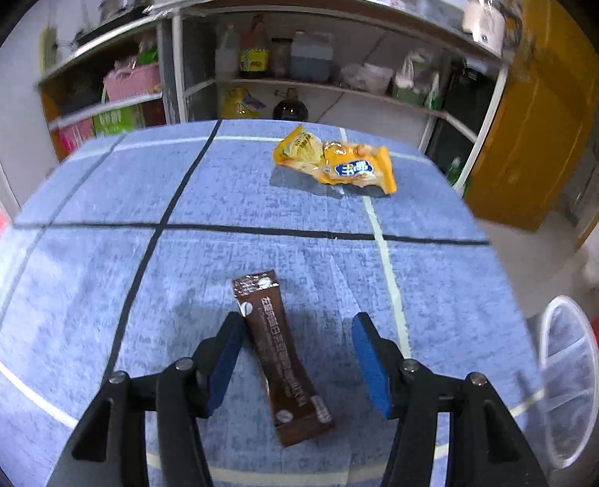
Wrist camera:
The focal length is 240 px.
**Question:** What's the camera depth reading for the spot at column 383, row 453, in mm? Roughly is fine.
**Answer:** 79

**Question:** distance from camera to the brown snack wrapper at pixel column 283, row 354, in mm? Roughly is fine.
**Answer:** 104

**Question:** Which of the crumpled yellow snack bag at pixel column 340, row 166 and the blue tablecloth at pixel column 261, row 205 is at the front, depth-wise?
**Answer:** blue tablecloth

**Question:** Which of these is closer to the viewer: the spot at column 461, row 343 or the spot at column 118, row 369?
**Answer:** spot at column 118, row 369

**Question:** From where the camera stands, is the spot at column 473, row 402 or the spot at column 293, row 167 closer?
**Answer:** spot at column 473, row 402

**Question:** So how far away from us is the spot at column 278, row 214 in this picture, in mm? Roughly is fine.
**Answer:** 183

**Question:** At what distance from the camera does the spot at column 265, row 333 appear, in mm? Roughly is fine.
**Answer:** 110

